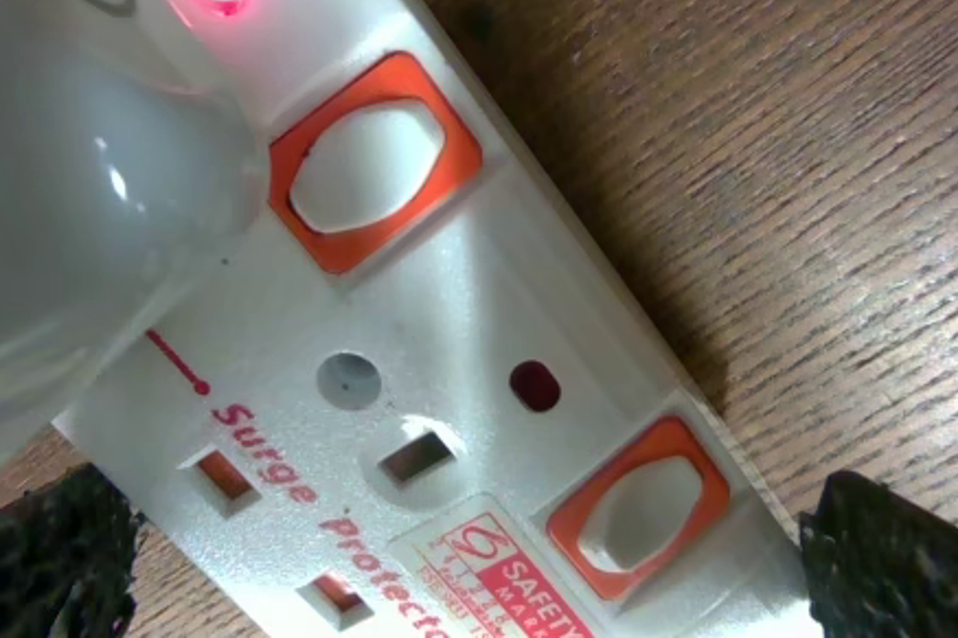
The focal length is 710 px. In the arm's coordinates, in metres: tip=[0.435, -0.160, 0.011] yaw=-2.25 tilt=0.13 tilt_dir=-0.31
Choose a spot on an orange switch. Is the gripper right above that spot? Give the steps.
Orange switch: pixel (654, 496)
Where the gripper would land: (474, 502)
Gap right in the picture ≈ 0.023 m
Gap up in the picture ≈ 0.005 m
Picture right, in the arm's axes = (cos(yaw), sin(yaw)) = (cos(-2.25), sin(-2.25)) = (-0.628, -0.778)
Picture up, in the arm's axes = (-sin(yaw), cos(yaw)) = (0.778, -0.628)
Move = gap right × picture right + gap up × picture up = 0.023 × (-0.628, -0.778) + 0.005 × (0.778, -0.628) = (-0.011, -0.021) m
Target = tip + move = (0.435, -0.160) + (-0.011, -0.021) = (0.424, -0.181) m
Length of the move = √((-0.011)² + (-0.021)²) = 0.024 m
Lined up (within 0.02 m)? 0.024 ≥ 0.02, so no
